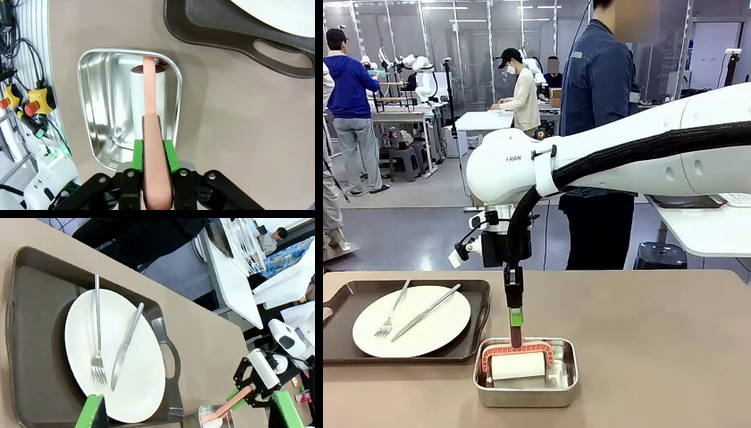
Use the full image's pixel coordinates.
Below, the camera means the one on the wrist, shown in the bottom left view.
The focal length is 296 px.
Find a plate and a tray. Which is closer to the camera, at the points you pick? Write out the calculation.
Plate: at (133, 364), depth: about 56.3 cm
Tray: at (35, 339), depth: about 40.1 cm
Depths: 40.1 < 56.3
Answer: tray
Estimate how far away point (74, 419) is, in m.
0.41
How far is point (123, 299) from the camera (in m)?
0.59
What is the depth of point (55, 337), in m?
0.44
